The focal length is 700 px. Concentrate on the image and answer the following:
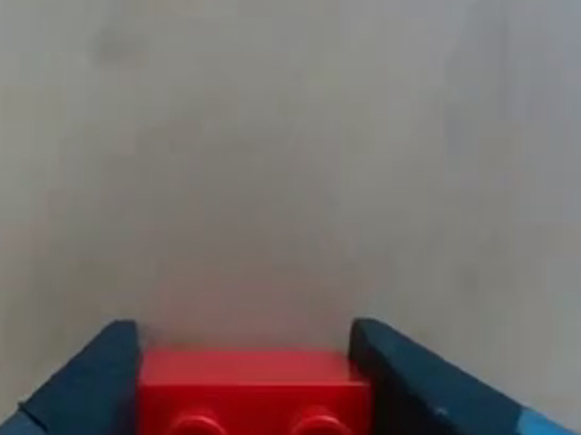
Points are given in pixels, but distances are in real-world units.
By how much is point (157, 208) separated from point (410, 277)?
0.143 feet

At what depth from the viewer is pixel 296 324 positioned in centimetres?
11.7

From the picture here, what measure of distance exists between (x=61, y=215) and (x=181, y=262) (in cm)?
2.1

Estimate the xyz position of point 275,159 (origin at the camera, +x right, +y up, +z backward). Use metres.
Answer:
(-0.003, 0.009, -0.115)

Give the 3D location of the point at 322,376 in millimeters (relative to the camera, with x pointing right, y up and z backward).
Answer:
(4, -21, -93)

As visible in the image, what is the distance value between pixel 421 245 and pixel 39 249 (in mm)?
63

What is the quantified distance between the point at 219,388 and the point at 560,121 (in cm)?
7.3

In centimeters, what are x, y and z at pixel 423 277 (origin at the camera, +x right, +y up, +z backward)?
(2.1, -1.0, -12.0)

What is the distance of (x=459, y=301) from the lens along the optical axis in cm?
12.2

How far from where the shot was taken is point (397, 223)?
0.390 ft

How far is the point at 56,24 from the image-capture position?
0.107 metres

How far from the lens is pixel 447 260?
12.1 cm

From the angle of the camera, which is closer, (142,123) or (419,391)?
(419,391)

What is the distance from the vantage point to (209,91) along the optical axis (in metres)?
0.112

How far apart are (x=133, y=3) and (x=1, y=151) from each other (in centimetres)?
3.2

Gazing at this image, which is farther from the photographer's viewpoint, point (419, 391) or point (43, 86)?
point (43, 86)

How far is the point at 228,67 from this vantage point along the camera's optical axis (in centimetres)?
11.2

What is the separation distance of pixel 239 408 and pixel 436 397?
0.077ft

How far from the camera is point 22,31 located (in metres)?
0.106

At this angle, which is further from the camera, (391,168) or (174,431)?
(391,168)

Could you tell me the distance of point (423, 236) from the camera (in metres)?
0.120
